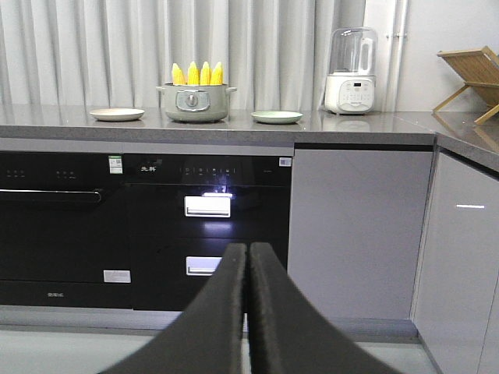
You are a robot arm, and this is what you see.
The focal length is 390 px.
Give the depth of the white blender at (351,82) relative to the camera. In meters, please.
About 1.647 m
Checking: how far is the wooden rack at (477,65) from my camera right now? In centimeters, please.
About 151.9 cm
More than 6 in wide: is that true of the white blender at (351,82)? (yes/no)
Yes
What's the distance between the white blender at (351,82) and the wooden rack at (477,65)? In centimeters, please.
About 47.4 cm
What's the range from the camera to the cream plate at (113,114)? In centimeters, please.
About 140.6 cm
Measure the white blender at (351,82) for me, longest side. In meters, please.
About 0.362 m
